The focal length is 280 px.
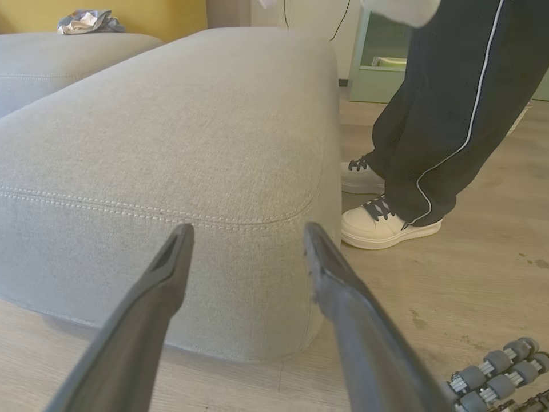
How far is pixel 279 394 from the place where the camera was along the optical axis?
1.500 feet

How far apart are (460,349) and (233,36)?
3.051ft

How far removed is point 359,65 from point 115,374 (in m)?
1.593

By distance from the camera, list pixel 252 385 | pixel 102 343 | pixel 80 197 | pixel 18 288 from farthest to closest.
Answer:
pixel 252 385, pixel 18 288, pixel 80 197, pixel 102 343

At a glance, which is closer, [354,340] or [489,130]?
[354,340]

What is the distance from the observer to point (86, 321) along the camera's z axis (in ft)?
1.295

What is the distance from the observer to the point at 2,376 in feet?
1.437

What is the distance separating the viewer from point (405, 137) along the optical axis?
601 millimetres

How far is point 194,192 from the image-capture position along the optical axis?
0.278m

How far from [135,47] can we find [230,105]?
709 millimetres

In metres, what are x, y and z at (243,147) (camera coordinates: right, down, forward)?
(-0.036, -0.067, 0.322)

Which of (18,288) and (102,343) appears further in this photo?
(18,288)

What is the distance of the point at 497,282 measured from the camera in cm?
65.1

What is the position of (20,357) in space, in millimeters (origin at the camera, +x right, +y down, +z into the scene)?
(-456, 276, 465)

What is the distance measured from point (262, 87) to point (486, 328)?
24.53 inches

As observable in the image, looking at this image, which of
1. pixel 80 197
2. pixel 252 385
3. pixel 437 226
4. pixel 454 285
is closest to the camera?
pixel 80 197

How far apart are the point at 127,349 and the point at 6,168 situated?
376 mm

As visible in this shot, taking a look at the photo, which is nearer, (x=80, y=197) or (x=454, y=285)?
(x=80, y=197)

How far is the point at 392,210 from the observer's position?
700 millimetres

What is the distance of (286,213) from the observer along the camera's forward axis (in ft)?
0.931

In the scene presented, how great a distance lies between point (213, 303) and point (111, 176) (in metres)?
0.174

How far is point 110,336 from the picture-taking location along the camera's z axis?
0.205 ft

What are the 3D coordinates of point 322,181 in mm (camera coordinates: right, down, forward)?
(57, -30, 342)
